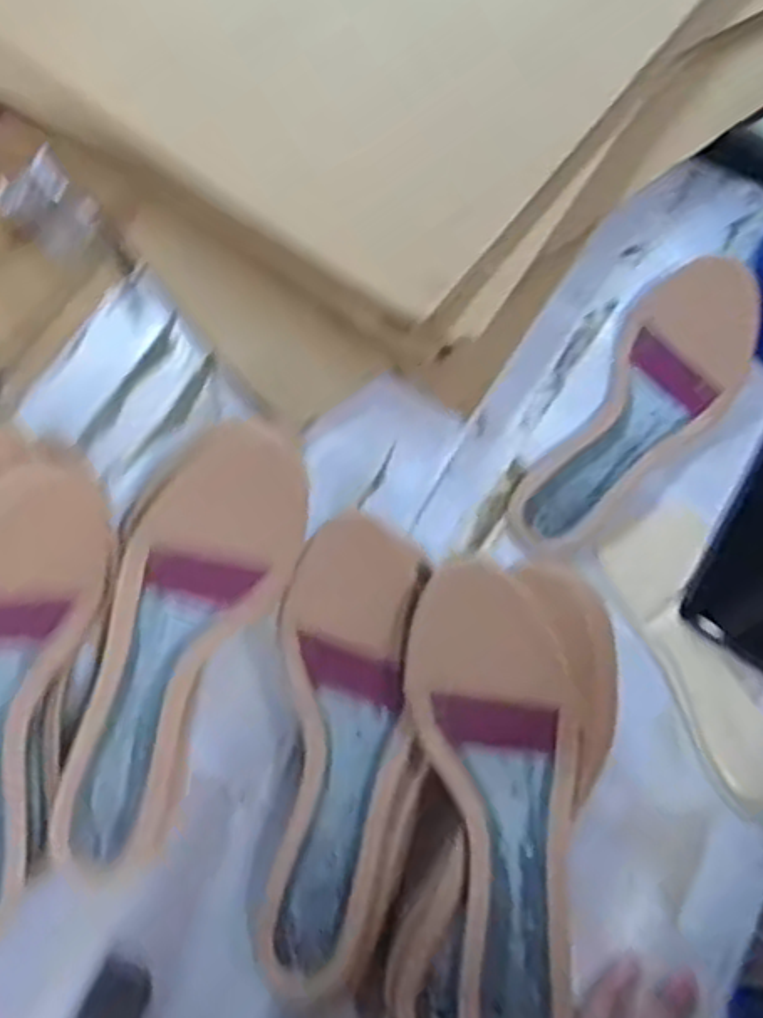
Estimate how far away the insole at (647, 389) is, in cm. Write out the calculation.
Edges: (737, 259), (547, 557)
Actual span ≈ 23.7 cm
Span in the image = √((737 - 547)² + (557 - 259)²) = 353 px
Focal length ≈ 1010 px
Distance from the camera = focal length · actual span / span in the image = 1010 · 23.7 / 353 = 67.8 cm
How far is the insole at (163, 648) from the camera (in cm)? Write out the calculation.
Edges: (269, 425), (58, 863)
Actual span ≈ 25.4 cm
Span in the image = √((269 - 58)² + (863 - 425)²) = 486 px
Distance from the camera = focal length · actual span / span in the image = 1010 · 25.4 / 486 = 52.8 cm
